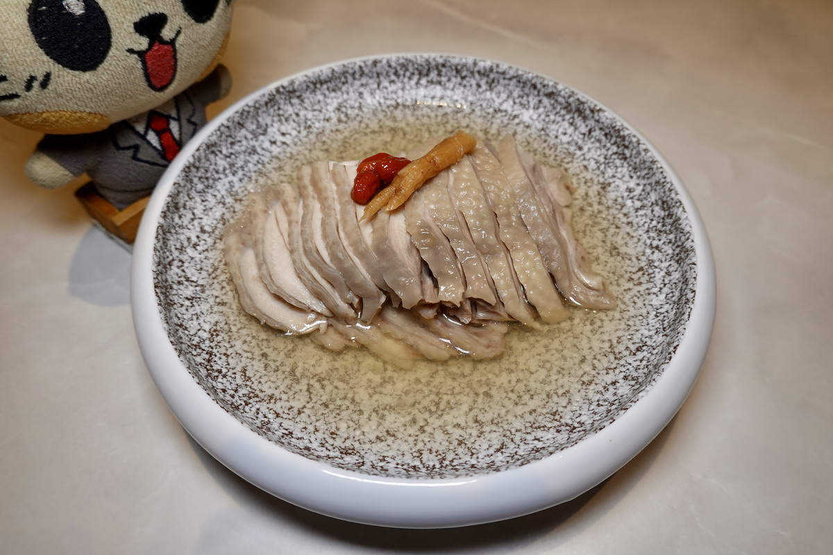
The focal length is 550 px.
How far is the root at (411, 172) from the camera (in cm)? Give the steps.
Endpoints: (360, 219), (470, 135)
True size ≈ 6.4 cm
Size in pixels = √((470 − 360)² + (219 − 135)²) = 138 px
Distance from the camera = focal length × true size / size in pixels = 550 × 6.4 / 138 = 25.5 cm
